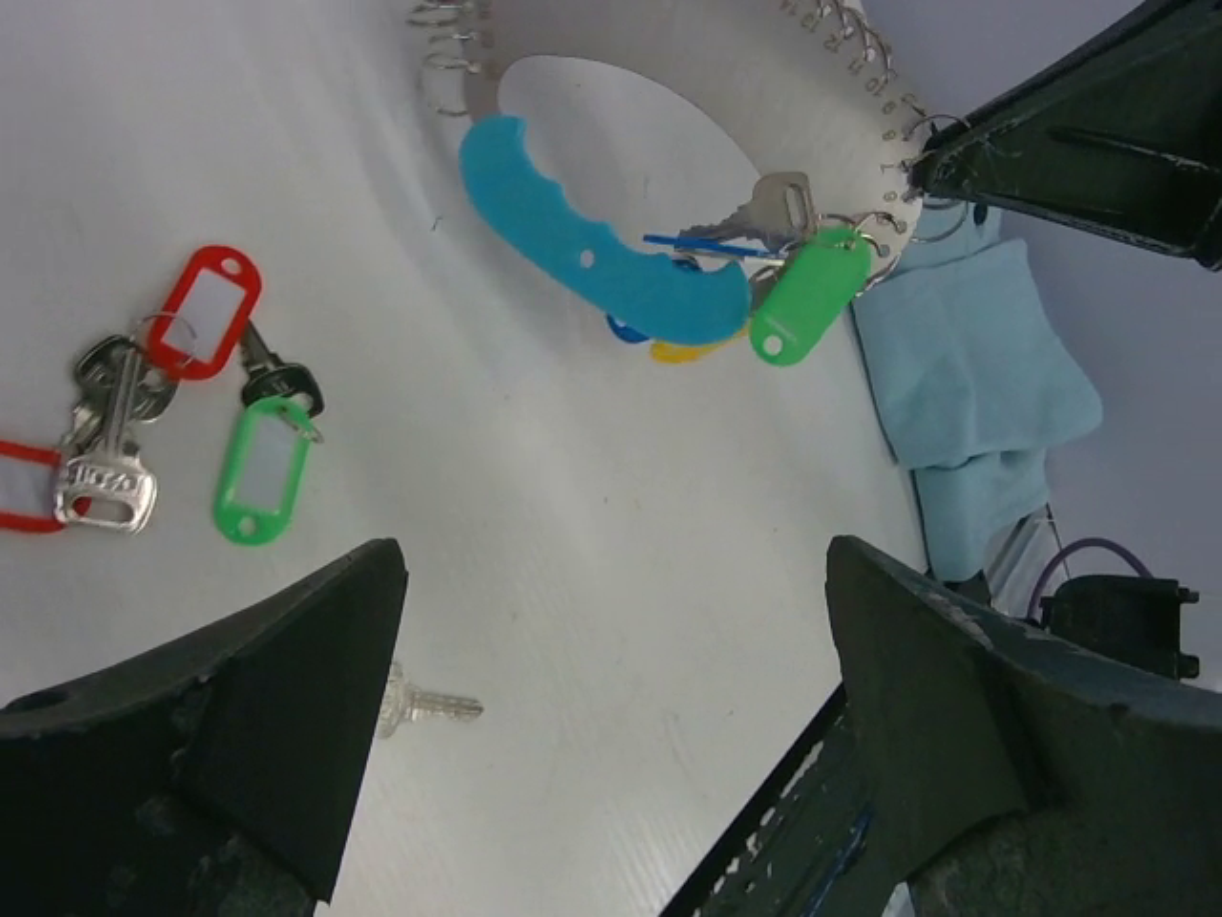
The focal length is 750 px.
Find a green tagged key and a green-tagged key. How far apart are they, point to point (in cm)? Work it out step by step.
Green tagged key: pixel (273, 438), depth ≈ 23.9 cm
Green-tagged key: pixel (829, 272), depth ≈ 24.1 cm
Gap across the image ≈ 18.8 cm
Depth gap = 24.1 − 23.9 = 0.2 cm
Distance = √(gap across the image² + depth gap²) = √(18.8² + 0.2²) = 18.8 cm
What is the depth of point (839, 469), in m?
0.483
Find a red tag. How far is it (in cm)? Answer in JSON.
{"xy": [214, 297], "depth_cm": 23.2}
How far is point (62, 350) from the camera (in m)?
0.205
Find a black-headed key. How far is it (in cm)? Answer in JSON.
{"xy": [270, 377], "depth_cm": 24.1}
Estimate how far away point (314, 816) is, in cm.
10.5
